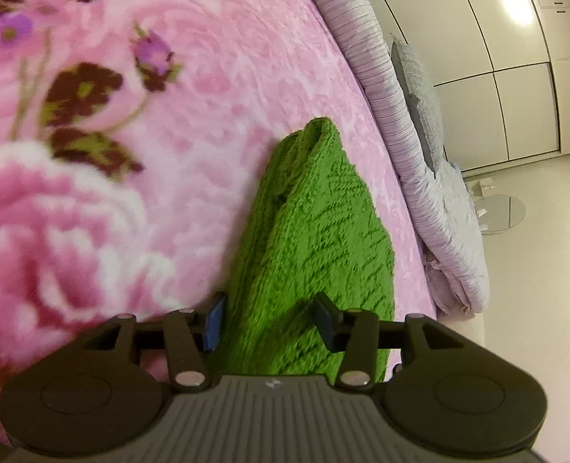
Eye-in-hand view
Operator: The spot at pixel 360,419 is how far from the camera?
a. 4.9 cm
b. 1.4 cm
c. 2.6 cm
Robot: a
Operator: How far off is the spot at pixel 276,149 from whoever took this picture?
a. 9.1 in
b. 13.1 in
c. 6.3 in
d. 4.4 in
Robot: a
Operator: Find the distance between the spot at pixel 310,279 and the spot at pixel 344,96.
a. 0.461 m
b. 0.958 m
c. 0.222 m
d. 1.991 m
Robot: a
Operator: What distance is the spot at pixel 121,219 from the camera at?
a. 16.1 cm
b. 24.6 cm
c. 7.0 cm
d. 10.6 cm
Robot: d
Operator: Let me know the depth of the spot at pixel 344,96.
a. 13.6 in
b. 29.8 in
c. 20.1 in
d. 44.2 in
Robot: c
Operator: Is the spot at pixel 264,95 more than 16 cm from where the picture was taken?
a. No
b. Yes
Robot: b
